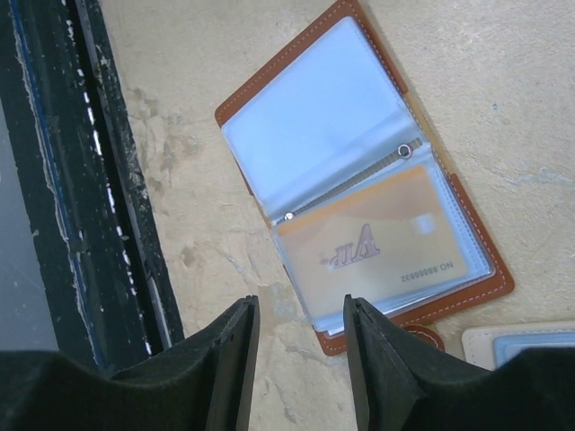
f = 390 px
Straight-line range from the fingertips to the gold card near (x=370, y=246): 2.2 inches.
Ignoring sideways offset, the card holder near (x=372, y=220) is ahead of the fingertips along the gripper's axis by 1.9 inches.
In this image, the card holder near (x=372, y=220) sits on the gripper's right.
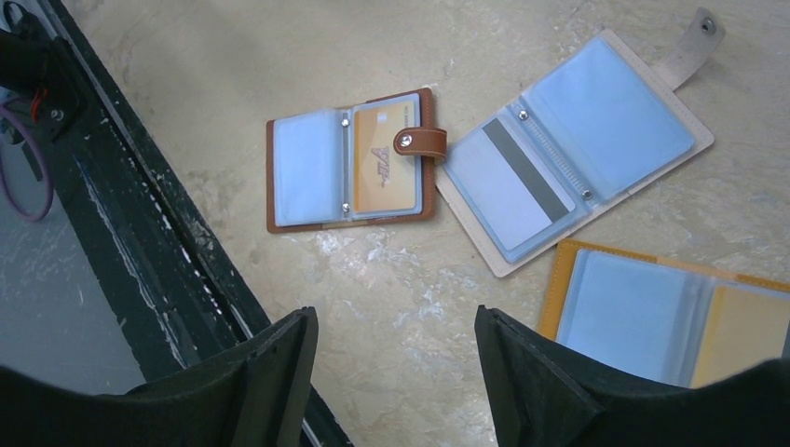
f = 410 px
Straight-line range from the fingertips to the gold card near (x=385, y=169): 7.3 inches.
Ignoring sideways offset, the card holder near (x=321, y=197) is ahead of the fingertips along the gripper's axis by 6.5 inches.
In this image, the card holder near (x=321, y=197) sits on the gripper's left.
